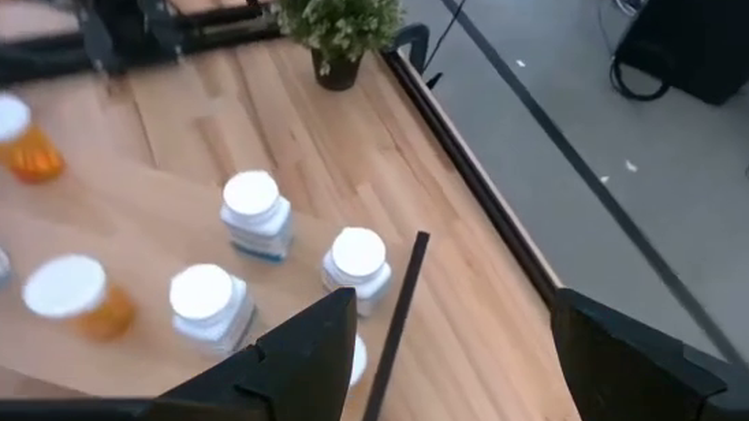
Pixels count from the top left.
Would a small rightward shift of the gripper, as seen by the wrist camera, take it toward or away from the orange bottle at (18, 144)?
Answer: away from
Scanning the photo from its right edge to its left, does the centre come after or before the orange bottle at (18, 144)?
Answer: before
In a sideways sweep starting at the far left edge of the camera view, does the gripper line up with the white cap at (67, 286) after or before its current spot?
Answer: before
